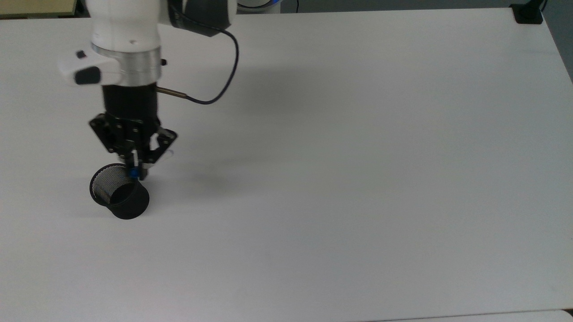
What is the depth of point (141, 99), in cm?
55.1
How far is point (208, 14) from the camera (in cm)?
54.1
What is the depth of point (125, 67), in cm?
50.9
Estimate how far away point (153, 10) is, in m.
0.492
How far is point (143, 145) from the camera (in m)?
0.621
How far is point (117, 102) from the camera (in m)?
0.545
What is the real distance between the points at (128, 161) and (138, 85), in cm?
16.3
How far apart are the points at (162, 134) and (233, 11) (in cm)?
20.8
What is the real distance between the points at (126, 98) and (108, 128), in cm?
11.1
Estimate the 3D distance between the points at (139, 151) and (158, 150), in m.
0.030
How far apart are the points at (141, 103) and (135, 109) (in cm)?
1.2
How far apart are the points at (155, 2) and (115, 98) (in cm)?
14.1
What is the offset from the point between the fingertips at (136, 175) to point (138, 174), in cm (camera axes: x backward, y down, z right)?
1.8, -0.3, 1.0
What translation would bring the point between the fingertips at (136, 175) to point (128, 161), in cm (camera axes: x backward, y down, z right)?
2.1, -2.3, -0.4
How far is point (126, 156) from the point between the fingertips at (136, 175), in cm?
4.5
